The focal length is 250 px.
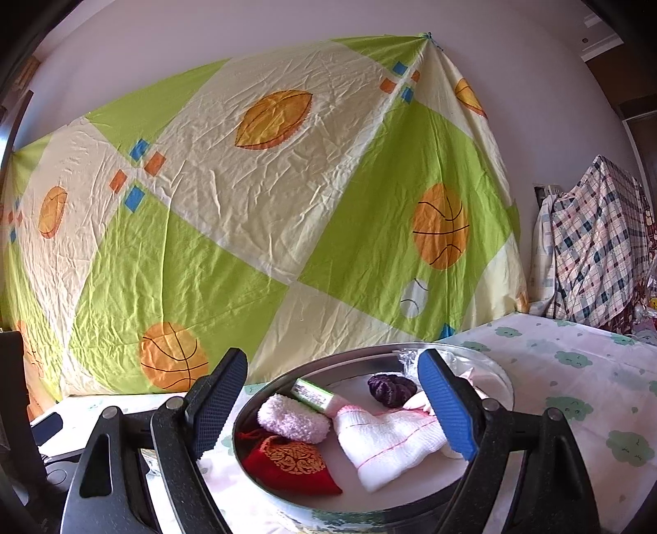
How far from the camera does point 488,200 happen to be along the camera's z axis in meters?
0.428

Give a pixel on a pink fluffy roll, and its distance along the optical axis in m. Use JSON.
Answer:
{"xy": [294, 419], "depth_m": 0.212}

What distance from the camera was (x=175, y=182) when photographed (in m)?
0.343

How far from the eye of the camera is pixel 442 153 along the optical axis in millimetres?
428

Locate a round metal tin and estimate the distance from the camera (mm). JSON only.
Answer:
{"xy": [257, 399], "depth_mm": 252}

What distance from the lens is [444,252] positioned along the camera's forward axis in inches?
17.57

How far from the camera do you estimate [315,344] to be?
43.9cm

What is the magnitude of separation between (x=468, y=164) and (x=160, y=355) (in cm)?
70.9

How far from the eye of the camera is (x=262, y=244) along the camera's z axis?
1.255 feet

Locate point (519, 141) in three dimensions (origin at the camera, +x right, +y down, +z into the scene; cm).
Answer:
(53.6, -40.2, 48.1)

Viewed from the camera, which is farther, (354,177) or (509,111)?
(509,111)

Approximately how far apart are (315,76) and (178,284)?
461 mm

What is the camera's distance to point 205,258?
0.363 m

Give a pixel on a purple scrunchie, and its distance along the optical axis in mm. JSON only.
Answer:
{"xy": [390, 388], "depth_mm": 274}

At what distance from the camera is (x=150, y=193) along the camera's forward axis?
1.099 feet

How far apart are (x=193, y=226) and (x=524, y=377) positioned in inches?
21.27

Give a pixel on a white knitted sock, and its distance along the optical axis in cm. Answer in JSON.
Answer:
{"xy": [390, 442], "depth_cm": 17.3}

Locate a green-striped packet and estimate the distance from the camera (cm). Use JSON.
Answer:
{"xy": [314, 394], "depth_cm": 26.7}

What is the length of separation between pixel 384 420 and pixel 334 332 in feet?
0.765

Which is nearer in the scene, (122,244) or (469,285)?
(122,244)

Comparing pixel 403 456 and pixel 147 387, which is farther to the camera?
pixel 147 387

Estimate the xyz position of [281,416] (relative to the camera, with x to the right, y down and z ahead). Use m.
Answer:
(-0.047, 0.128, 0.215)

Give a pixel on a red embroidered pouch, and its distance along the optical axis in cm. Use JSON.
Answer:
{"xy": [288, 462], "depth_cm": 16.4}
